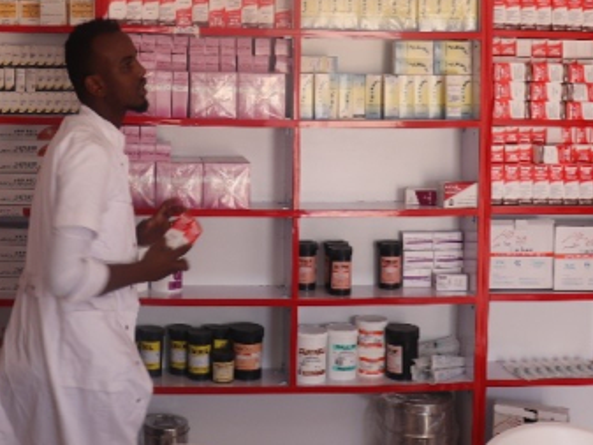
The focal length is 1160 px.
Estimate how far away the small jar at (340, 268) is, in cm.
477.7
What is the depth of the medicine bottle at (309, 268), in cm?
482.0
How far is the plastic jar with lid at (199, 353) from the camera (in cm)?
475.8
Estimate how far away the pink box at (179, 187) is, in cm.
467.2
